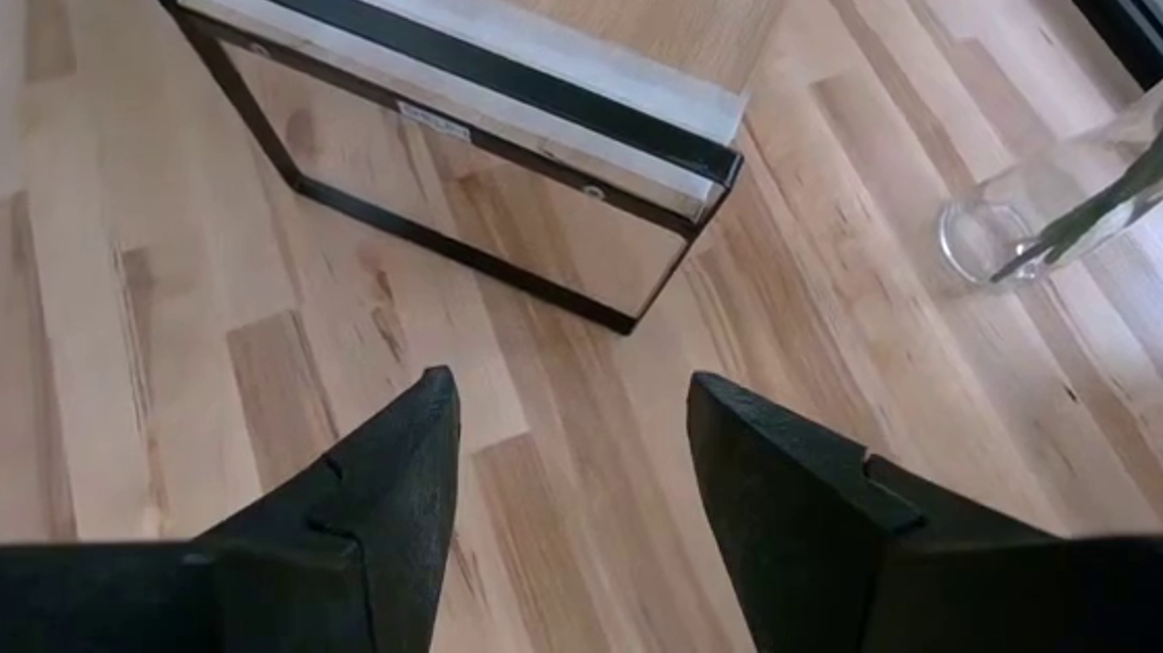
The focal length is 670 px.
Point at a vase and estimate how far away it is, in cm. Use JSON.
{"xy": [994, 220], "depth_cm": 35.3}
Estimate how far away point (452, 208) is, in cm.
37.0
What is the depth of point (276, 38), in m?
0.231
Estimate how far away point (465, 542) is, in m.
0.316
